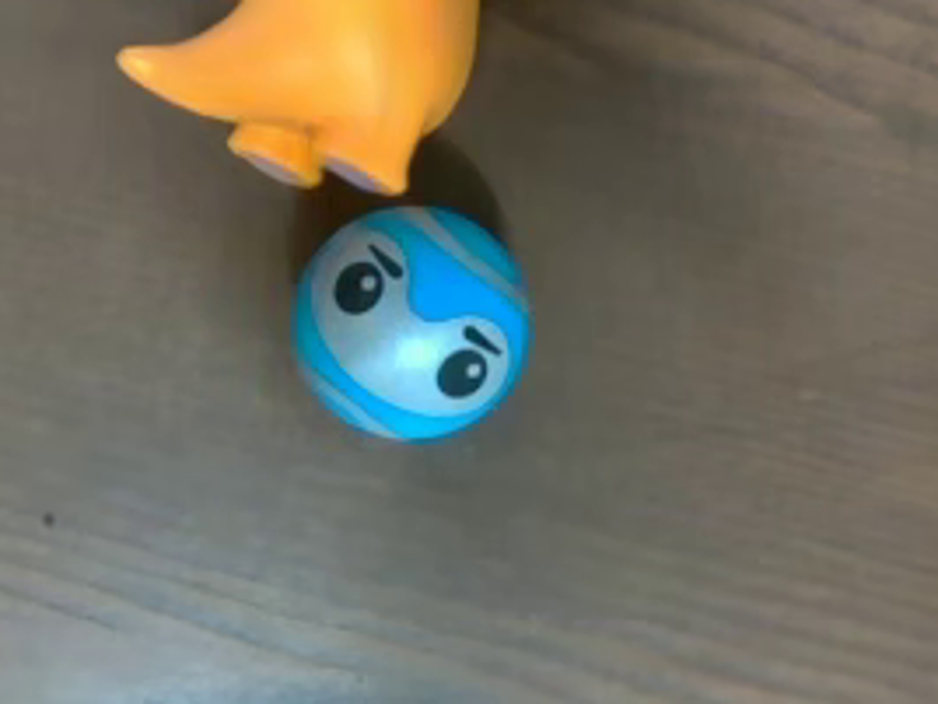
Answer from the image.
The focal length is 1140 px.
**Question:** Roughly where is the orange dinosaur toy relative to the camera, in meters? Use x right, y down, z forward for the axes and give x, y, z.
**Answer:** -0.025, -0.068, 0.268

**Question:** Give me the signed offset of the blue face ball from the camera along each of the axes x right, y down, z forward, in meters.
**Answer:** -0.005, -0.007, 0.259

